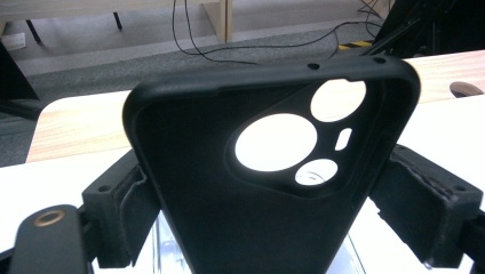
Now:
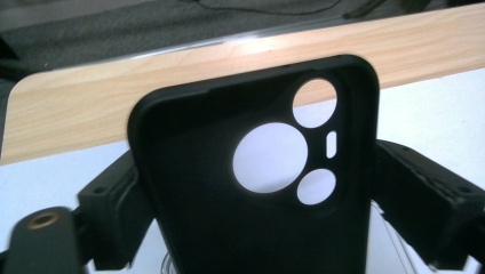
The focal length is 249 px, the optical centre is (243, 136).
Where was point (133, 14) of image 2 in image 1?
[145, 64]
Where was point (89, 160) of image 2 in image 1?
[101, 162]
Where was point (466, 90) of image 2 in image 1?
[419, 118]
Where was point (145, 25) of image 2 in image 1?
[155, 73]
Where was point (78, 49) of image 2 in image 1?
[92, 92]
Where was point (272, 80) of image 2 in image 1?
moved
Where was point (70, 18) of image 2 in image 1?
[88, 66]
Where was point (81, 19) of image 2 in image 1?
[98, 68]
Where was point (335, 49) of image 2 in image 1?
hidden
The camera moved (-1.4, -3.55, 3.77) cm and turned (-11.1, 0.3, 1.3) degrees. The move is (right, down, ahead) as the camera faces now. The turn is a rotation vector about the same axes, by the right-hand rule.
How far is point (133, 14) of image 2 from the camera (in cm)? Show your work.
In image 1: (145, 64)
Lens distortion: small
Without the rotation = (145, 64) rotated by (11.1, -0.3, -1.3) degrees = (133, 10)
Disparity in y = 10 - 14 = -4 px, too small to triangulate
Depth ≈ 120.8 cm
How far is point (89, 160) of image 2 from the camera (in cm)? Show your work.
In image 1: (101, 162)
Lens distortion: small
Without the rotation = (101, 162) rotated by (11.1, -0.3, -1.3) degrees = (100, 117)
Disparity in y = 117 - 160 = -43 px
Pixels from centre = 117 - 136 = -19 px
Depth = (focal length * move down - pixels from centre * move ahead) / disparity = (249 * (-3.55) - (-19) * 3.77) / (-43) = (-883.95 - (-71.63)) / (-43) = -812.32 / (-43) = 18.9 cm
